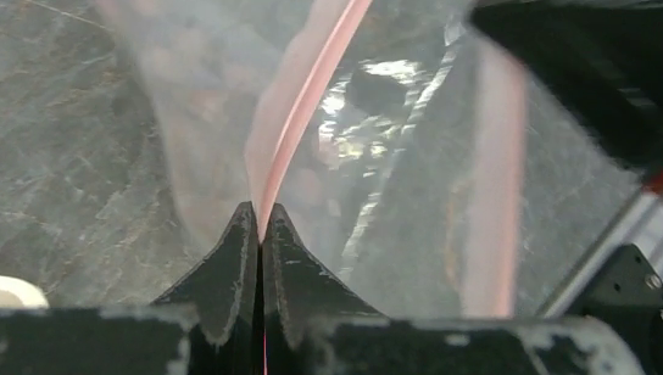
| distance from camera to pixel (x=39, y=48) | 30.7 cm |
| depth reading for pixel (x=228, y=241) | 11.0 cm |
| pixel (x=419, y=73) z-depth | 44.4 cm |
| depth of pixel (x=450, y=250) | 41.7 cm |
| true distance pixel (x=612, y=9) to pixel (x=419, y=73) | 28.2 cm |
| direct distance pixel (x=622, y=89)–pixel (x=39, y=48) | 31.0 cm |
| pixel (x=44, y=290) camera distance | 28.3 cm |
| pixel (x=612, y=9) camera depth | 16.5 cm |
